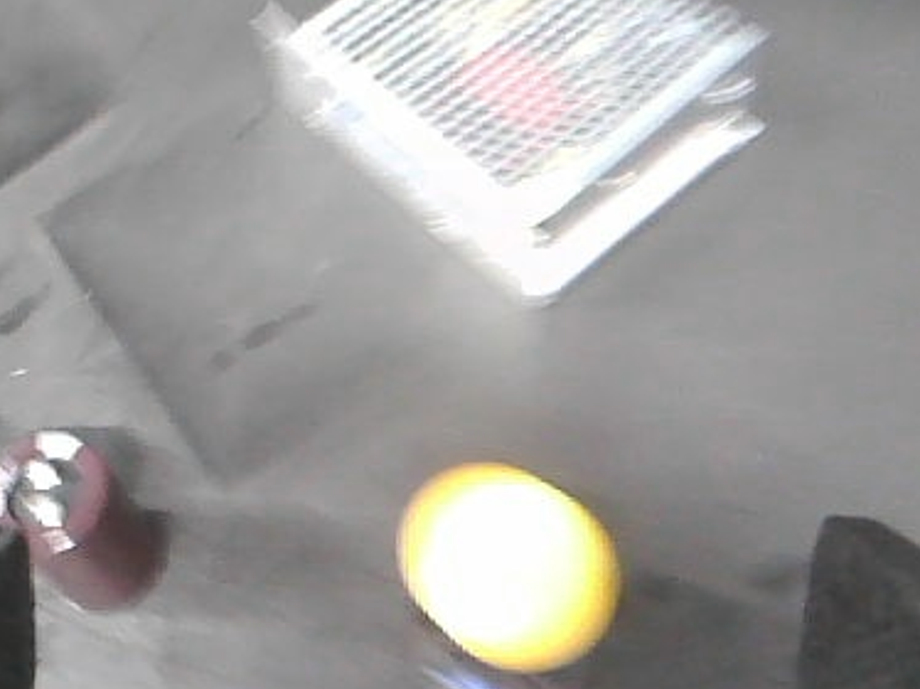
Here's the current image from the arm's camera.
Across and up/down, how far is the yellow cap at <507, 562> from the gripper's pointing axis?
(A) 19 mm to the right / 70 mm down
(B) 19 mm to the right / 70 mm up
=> A
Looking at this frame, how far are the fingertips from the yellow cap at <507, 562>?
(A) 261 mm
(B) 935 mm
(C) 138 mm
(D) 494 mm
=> C
